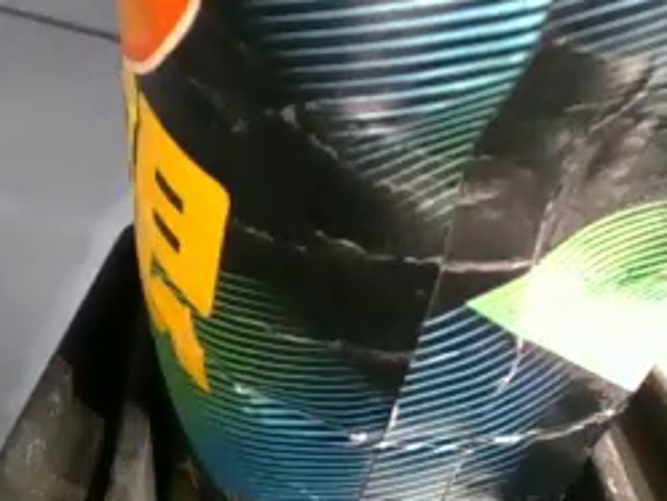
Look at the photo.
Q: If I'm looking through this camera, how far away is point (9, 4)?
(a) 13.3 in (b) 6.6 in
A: (a) 13.3 in
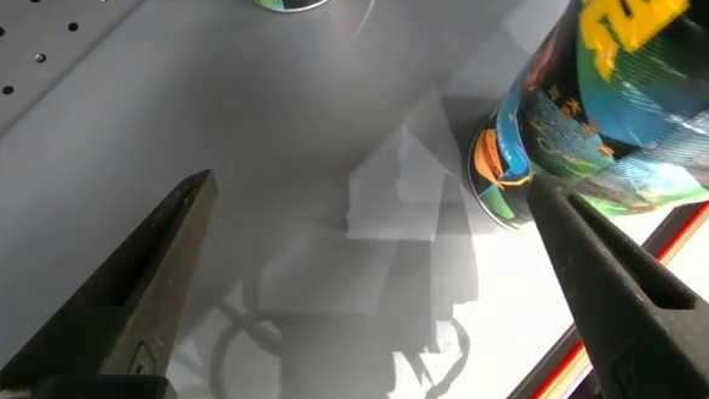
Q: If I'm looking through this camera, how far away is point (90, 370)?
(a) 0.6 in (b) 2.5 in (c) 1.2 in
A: (b) 2.5 in
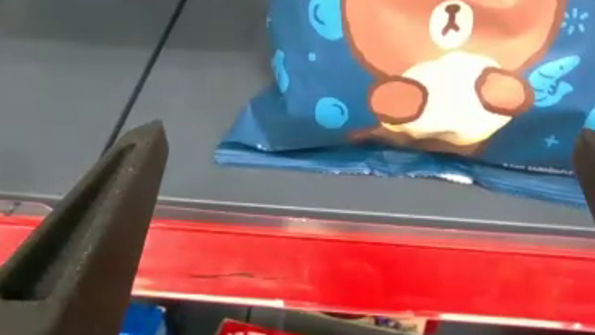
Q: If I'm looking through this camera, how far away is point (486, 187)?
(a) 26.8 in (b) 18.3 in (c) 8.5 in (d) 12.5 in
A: (c) 8.5 in
